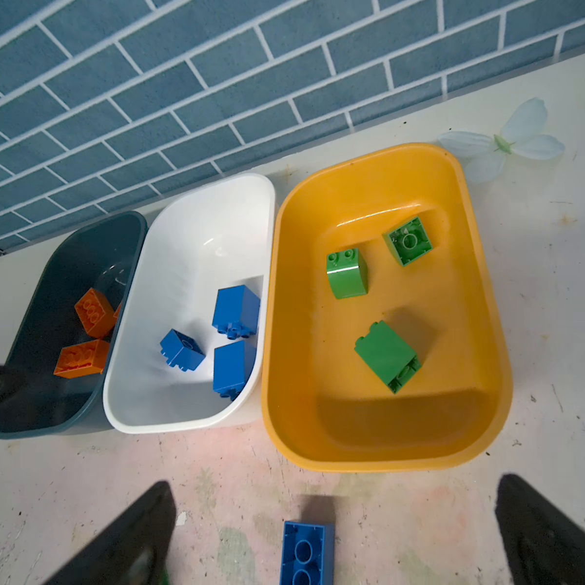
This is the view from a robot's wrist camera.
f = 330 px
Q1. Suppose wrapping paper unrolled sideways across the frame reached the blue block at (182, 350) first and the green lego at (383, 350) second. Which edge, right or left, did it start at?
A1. Left.

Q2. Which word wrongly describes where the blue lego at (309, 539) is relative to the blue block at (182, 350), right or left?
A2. Left.

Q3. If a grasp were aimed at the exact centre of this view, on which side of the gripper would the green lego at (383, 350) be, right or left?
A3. Right.

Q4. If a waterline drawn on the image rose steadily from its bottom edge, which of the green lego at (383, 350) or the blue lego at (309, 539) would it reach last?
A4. The green lego.

